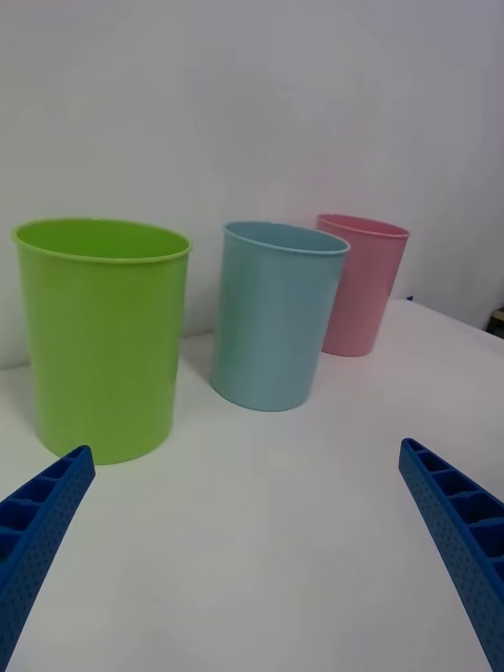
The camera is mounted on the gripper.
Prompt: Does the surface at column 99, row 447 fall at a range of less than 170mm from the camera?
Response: No.

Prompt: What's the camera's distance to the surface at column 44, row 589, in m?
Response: 0.295m.

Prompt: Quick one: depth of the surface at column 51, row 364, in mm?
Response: 367mm.

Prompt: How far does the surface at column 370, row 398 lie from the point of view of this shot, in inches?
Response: 23.0in.

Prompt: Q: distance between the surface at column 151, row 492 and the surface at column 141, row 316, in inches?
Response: 6.5in.

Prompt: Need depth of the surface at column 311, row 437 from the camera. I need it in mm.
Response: 488mm.

